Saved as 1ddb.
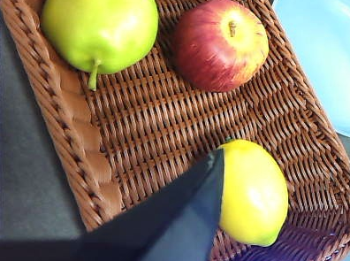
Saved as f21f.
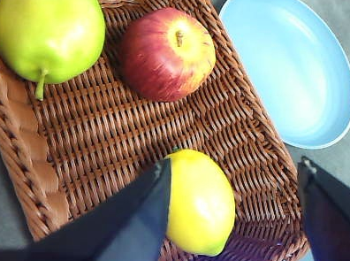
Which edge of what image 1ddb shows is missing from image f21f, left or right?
Left
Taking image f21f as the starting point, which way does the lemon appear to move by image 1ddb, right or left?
Right
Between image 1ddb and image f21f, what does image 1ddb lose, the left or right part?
Right
